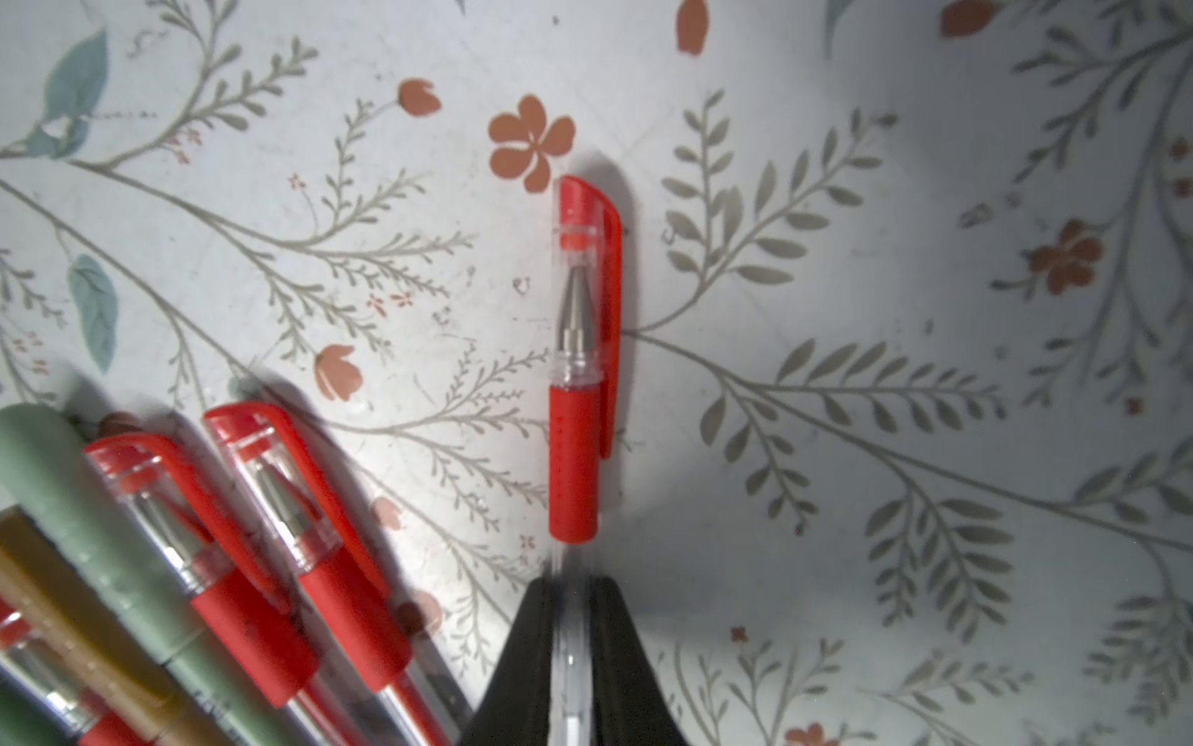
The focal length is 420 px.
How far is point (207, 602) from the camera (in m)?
0.089
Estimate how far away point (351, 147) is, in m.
0.083
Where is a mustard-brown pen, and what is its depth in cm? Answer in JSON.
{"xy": [118, 669], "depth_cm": 8.9}
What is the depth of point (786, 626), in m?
0.095
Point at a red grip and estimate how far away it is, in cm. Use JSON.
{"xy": [258, 635], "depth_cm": 9.1}
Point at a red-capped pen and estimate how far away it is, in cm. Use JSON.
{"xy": [308, 526], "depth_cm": 8.8}
